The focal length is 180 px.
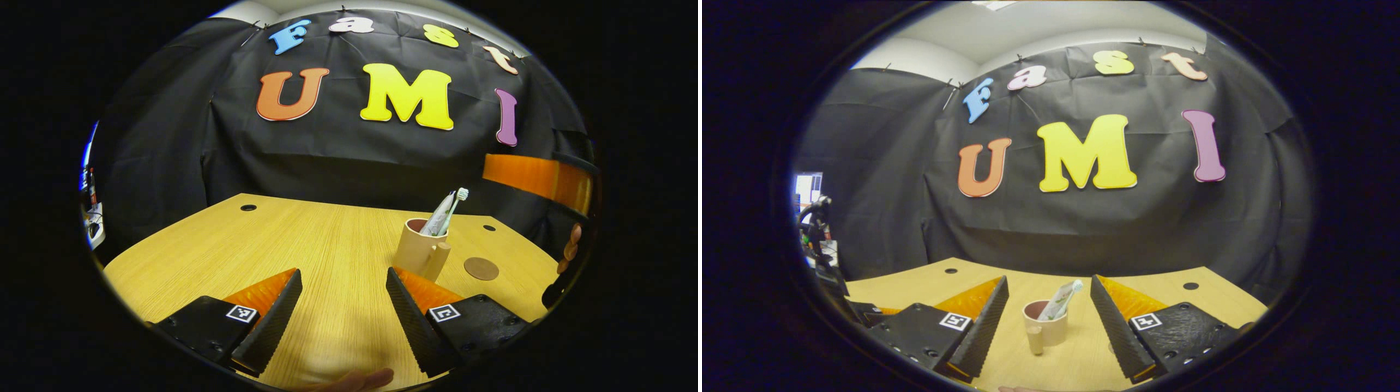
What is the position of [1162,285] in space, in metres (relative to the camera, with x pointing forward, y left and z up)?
(0.406, -0.349, -0.307)

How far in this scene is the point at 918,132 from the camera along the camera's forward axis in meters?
0.814

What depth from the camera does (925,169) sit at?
0.876m

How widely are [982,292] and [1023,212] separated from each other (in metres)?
0.561

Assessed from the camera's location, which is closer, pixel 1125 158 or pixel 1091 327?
pixel 1091 327

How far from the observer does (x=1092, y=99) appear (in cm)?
61.3

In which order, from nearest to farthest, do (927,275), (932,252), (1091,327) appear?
(1091,327)
(927,275)
(932,252)

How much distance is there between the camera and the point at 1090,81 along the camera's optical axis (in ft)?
2.041

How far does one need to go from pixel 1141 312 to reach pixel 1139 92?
821 millimetres

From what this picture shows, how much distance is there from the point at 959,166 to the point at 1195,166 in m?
1.080

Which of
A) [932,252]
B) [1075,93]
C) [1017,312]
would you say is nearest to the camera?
[1017,312]

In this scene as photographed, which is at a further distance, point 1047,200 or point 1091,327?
point 1047,200

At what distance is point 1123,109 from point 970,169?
0.765 metres

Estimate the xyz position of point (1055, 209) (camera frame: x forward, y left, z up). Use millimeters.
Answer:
(625, -14, -35)

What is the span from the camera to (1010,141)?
0.736 meters

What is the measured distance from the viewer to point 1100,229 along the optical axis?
0.564 m

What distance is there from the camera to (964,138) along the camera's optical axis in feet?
2.789

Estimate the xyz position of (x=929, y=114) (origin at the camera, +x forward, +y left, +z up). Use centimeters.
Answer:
(85.1, 86.7, 69.2)

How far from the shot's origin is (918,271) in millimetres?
529

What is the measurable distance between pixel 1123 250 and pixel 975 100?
4.021 feet

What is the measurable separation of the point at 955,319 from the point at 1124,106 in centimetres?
78.5

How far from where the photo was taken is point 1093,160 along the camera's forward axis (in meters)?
0.596

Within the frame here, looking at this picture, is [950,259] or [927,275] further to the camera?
[950,259]
